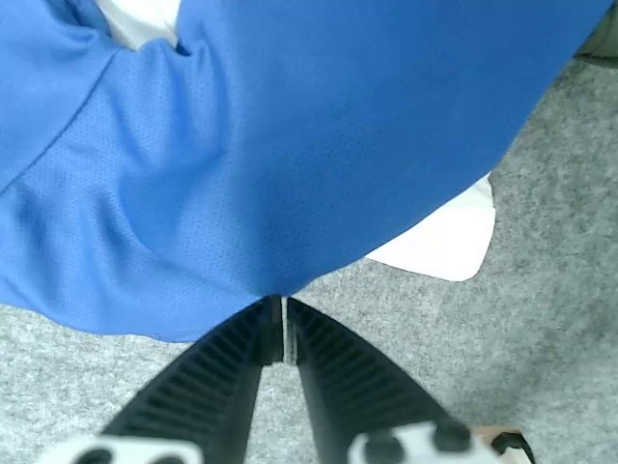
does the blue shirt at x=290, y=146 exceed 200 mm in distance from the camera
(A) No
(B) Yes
(A) No
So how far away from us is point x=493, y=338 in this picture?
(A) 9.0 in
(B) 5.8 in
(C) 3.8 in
(A) 9.0 in
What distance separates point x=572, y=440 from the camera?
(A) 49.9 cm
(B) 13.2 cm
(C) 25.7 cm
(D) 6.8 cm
(C) 25.7 cm
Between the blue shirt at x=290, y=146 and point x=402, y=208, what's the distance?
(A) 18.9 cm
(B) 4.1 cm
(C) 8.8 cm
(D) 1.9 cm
(B) 4.1 cm
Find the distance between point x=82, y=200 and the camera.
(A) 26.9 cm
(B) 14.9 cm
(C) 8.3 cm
(B) 14.9 cm
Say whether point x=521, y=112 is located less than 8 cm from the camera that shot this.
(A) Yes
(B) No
(B) No
